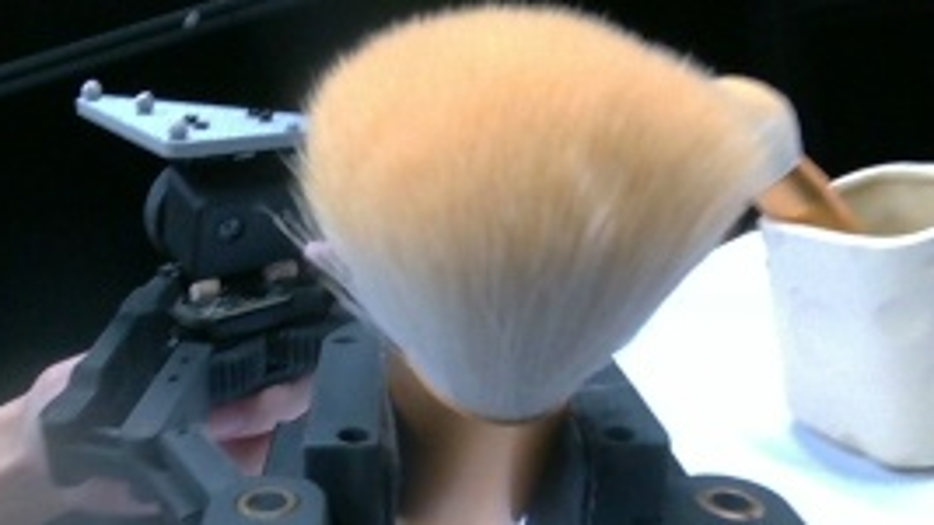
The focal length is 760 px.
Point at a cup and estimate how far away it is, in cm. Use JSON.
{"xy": [907, 295], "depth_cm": 28.7}
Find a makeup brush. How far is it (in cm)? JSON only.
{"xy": [536, 162], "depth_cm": 5.5}
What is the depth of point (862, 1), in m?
1.182
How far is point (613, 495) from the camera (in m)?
0.077
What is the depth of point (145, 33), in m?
1.168
